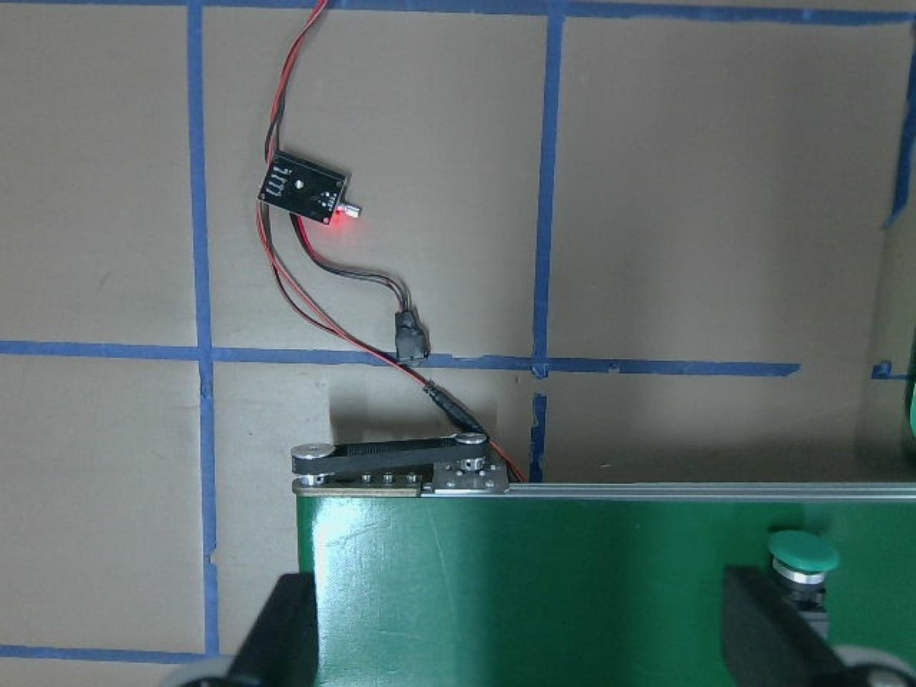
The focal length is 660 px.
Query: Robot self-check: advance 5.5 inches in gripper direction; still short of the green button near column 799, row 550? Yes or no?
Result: Yes
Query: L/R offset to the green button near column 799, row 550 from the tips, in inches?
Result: Right by 7.8 inches
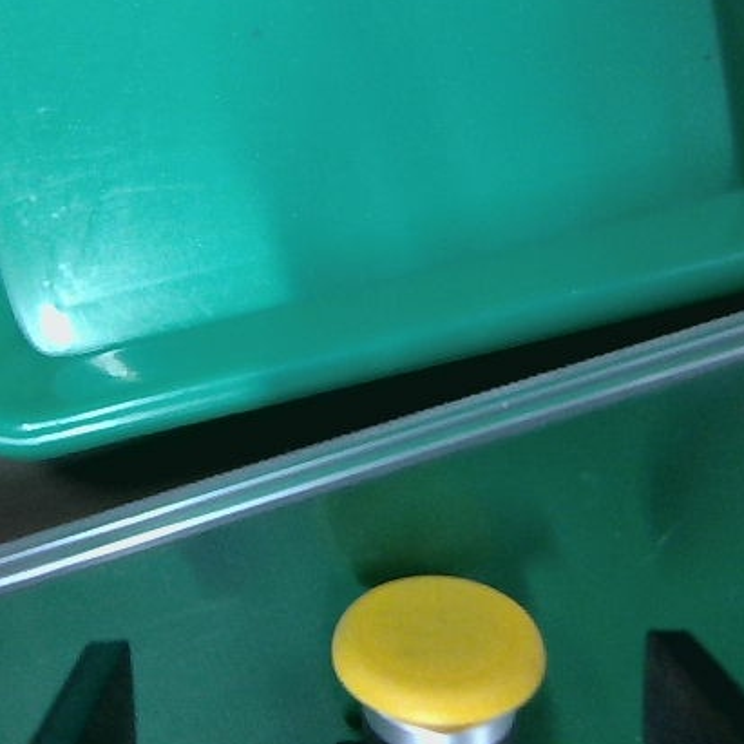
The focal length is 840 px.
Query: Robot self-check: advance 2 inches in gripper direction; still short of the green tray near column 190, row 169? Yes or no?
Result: Yes
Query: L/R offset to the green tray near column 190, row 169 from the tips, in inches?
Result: Left by 1.8 inches
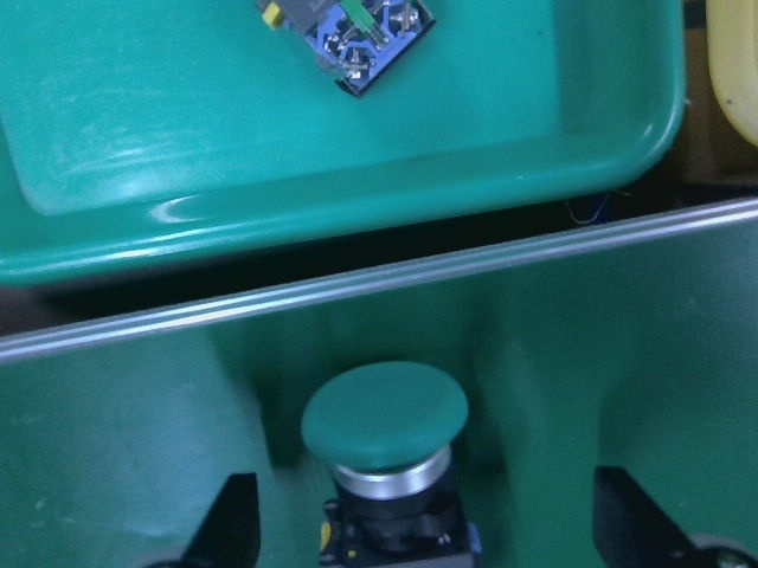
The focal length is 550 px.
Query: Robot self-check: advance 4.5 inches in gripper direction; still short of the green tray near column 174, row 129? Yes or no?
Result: No
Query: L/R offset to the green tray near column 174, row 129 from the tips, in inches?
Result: Left by 3.3 inches
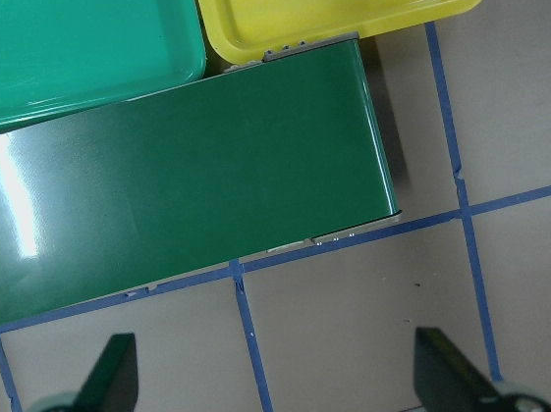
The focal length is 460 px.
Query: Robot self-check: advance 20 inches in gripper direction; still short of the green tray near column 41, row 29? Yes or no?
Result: No
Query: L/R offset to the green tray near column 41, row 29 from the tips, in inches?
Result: Left by 7.7 inches
